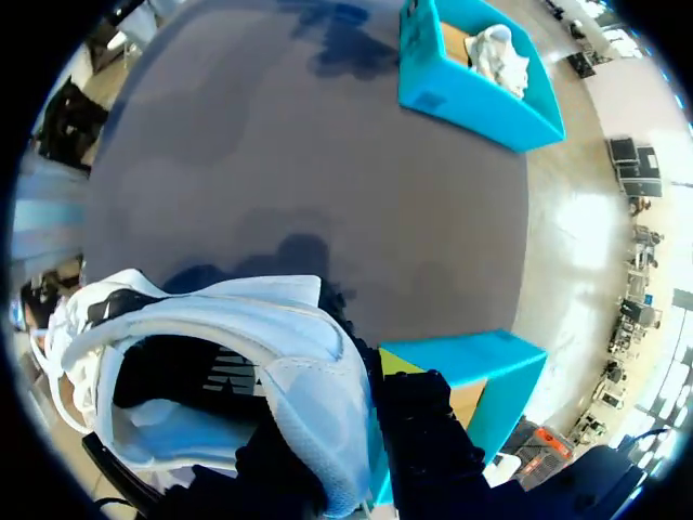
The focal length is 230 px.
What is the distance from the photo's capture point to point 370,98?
0.296m

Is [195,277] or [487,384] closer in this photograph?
[195,277]

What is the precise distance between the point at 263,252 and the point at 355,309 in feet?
0.521

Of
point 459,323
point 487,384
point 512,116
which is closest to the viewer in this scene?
point 512,116

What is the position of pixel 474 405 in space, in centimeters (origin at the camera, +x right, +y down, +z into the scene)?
(29.0, 35.7, 45.3)

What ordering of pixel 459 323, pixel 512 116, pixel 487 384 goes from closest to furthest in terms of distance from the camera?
1. pixel 512 116
2. pixel 459 323
3. pixel 487 384

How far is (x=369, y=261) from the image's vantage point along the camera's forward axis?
0.336 m

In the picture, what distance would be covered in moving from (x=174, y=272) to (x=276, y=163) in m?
0.230

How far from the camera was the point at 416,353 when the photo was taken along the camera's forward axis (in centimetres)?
33.2

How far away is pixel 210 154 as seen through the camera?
255mm

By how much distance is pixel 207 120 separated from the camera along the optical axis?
0.791 ft

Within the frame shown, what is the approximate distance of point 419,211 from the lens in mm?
343

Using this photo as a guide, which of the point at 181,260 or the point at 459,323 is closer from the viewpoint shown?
the point at 181,260

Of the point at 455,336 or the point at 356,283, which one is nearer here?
the point at 356,283

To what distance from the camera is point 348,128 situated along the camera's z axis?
0.297m

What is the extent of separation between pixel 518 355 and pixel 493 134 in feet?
1.337

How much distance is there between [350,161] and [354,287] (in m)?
0.185

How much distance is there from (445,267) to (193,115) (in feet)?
1.646

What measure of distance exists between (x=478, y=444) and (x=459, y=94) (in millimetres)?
755

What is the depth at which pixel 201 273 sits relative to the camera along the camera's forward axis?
279 mm

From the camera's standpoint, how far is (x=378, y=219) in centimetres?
32.9

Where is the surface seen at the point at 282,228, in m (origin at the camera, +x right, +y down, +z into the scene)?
(-0.110, -0.053, 0.299)

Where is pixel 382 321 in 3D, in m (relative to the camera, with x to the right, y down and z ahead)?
(0.034, 0.087, 0.355)
